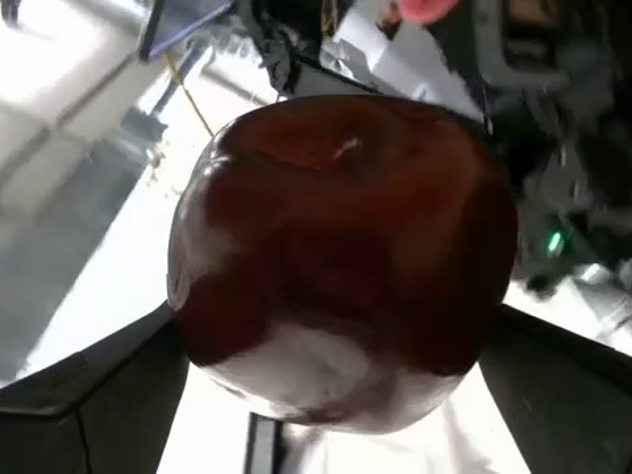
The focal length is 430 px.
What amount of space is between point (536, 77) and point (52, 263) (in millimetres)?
2224

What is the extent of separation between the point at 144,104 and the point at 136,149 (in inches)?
11.98

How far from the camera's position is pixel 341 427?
9.2cm

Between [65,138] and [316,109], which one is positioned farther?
[65,138]

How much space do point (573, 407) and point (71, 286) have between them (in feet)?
7.281

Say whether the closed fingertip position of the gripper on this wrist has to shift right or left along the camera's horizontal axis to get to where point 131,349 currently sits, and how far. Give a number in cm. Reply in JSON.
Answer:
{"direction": "left", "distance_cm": 3.8}

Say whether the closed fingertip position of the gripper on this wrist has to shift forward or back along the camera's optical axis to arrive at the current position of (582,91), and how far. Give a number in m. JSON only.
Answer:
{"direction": "forward", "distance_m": 0.097}

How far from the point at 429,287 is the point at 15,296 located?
7.393 feet

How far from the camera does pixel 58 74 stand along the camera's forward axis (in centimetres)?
231.0

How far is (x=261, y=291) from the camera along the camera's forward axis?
7.6cm

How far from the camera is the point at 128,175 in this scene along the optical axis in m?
2.233

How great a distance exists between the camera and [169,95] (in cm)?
248.9

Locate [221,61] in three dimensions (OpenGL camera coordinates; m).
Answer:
(-0.623, 1.158, -2.799)

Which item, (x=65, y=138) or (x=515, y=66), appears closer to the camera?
(x=515, y=66)

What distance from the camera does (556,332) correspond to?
86 mm

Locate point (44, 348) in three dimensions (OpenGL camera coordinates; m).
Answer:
(-1.194, -0.489, -1.815)

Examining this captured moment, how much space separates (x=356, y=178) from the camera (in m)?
0.076

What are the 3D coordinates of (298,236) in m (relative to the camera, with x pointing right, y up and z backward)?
(-0.003, 0.000, -0.073)

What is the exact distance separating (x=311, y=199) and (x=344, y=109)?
0.072ft

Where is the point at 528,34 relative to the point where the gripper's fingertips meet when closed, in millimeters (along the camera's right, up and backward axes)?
(82, 103, -71)

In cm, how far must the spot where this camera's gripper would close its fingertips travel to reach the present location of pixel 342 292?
3.7

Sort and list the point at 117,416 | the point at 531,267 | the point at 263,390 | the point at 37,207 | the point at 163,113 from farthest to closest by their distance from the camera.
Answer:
the point at 163,113 → the point at 37,207 → the point at 531,267 → the point at 263,390 → the point at 117,416

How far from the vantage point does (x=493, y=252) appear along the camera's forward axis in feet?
0.268

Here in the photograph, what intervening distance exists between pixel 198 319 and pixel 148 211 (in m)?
2.286

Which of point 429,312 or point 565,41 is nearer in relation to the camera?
point 429,312

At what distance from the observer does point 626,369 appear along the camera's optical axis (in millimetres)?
70

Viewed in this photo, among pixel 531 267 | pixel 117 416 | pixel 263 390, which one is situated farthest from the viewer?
pixel 531 267
